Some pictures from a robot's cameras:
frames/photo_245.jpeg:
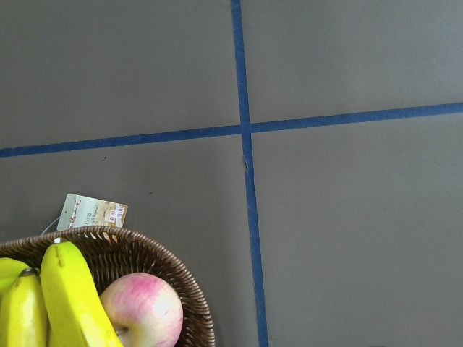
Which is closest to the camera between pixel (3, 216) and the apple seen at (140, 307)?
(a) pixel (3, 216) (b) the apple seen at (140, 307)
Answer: b
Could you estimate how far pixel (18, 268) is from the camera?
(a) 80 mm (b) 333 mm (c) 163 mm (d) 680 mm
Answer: b
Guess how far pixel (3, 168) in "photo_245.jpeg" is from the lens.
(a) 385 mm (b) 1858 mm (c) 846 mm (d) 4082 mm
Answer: a
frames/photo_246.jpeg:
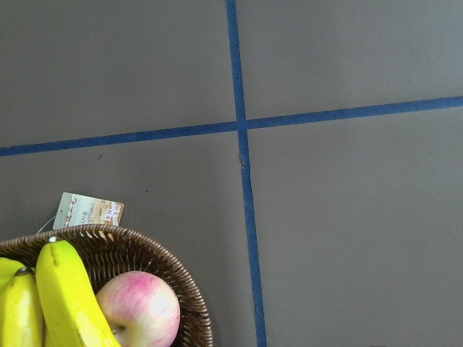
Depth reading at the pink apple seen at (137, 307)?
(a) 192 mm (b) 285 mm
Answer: b
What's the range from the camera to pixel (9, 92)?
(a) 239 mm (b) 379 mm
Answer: b
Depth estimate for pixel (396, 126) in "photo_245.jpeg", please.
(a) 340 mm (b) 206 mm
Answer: a
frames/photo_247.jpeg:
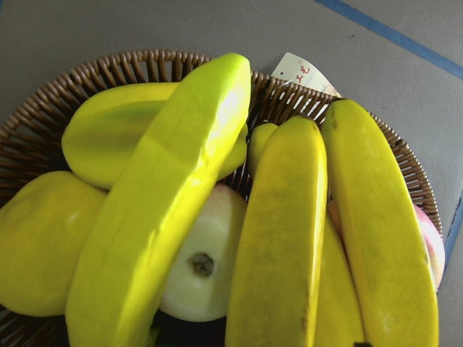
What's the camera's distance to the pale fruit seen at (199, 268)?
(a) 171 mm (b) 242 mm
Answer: a
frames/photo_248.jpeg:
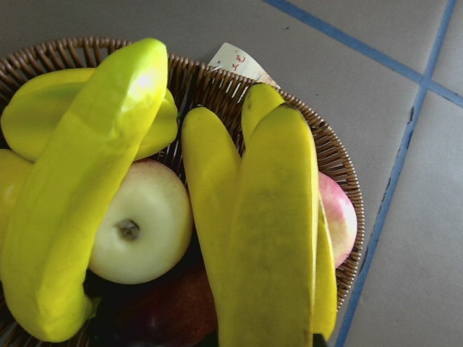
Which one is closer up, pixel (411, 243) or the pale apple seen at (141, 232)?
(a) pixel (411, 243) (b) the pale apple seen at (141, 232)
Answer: b
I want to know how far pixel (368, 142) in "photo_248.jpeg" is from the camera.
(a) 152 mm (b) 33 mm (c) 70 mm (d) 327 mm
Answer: d
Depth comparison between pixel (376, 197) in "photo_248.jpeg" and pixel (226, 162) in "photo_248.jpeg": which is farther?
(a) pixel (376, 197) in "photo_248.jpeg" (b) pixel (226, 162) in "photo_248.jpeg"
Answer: a
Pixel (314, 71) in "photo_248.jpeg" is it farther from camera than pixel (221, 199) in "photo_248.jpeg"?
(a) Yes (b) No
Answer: a
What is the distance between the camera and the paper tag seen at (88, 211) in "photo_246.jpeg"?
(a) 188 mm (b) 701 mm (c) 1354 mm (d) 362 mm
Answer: d
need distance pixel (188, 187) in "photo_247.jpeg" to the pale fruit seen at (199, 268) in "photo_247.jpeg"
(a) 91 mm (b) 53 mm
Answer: b
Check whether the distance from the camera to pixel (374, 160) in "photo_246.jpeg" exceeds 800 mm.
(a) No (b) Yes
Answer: a
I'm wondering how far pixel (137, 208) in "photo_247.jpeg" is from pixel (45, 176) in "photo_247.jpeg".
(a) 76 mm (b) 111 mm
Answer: a
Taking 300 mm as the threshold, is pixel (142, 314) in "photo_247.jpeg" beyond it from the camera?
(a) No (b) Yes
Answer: a
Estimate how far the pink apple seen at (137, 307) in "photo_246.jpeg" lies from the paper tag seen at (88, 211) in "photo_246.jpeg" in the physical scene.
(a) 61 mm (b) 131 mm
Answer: b
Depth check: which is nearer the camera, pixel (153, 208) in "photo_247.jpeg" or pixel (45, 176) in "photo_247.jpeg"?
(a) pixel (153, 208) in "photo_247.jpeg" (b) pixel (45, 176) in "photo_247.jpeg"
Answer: a
